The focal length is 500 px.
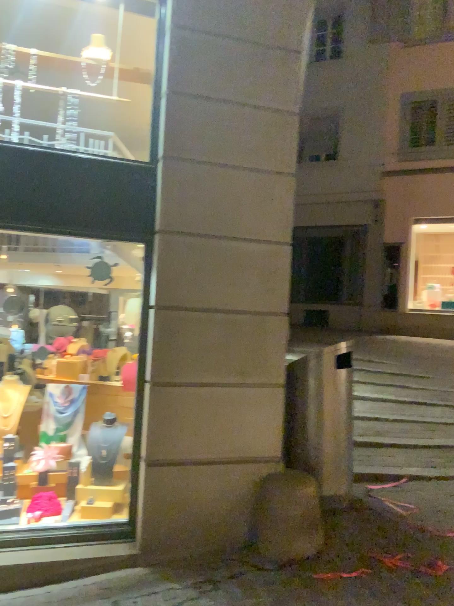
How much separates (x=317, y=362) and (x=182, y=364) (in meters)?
1.01

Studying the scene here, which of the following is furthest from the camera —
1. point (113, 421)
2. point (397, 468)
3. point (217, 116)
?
point (397, 468)

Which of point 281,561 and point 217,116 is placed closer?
point 281,561

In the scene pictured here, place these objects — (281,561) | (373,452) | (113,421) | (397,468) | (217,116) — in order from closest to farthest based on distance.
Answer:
1. (281,561)
2. (217,116)
3. (113,421)
4. (397,468)
5. (373,452)

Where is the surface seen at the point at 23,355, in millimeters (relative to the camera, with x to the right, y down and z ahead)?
(-1232, 357, 3064)

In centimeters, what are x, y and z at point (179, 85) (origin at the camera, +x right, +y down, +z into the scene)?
(-29, -133, 318)

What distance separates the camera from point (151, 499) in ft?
10.1

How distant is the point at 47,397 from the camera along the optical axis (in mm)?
3834

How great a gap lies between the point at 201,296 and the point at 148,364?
1.76 ft

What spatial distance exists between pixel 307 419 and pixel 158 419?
1098 mm

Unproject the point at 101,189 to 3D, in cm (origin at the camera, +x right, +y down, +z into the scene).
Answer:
(-79, -68, 318)

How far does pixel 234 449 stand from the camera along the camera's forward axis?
3244 millimetres

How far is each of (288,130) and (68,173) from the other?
1465 mm

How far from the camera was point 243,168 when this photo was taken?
329 centimetres

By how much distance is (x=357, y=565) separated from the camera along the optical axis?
9.48 ft

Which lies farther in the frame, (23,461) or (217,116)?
(23,461)

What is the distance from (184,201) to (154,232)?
277mm

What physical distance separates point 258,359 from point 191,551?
1.25 meters

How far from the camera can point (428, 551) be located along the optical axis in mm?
3012

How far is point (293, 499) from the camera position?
10.3 feet

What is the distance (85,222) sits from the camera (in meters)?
3.15

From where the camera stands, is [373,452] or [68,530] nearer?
[68,530]

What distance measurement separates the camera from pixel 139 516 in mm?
3062
